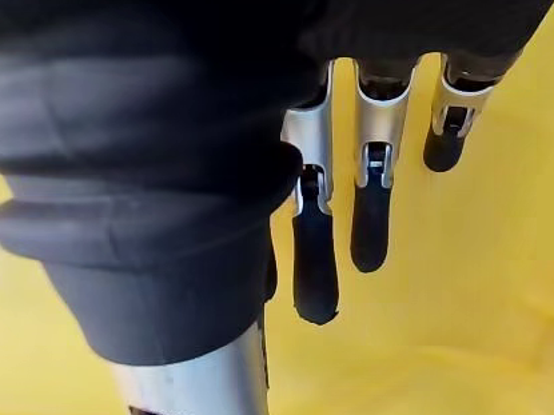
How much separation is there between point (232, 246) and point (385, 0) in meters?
0.041

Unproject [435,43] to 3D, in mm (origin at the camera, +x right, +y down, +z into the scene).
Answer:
(28, -28, 72)

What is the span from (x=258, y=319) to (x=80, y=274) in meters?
0.026

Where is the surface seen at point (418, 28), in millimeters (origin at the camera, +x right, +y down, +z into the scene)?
(23, -29, 68)

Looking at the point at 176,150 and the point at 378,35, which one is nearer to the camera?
the point at 176,150

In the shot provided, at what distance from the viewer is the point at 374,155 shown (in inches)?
5.50

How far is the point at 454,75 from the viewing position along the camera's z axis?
0.363 feet

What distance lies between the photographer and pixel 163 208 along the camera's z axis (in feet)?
0.168

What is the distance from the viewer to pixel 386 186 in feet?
0.471

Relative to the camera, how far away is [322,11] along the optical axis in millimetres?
58

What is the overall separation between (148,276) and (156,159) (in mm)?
15

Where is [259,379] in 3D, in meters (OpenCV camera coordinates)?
(-0.003, 0.029, 0.067)

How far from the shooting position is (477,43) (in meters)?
0.072

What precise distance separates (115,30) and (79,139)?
1.2cm

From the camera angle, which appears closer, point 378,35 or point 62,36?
point 62,36

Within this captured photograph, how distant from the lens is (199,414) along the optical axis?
61 mm

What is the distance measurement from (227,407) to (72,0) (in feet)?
0.187

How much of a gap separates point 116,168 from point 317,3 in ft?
0.108

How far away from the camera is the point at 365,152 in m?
0.139

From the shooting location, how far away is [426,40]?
0.072 meters
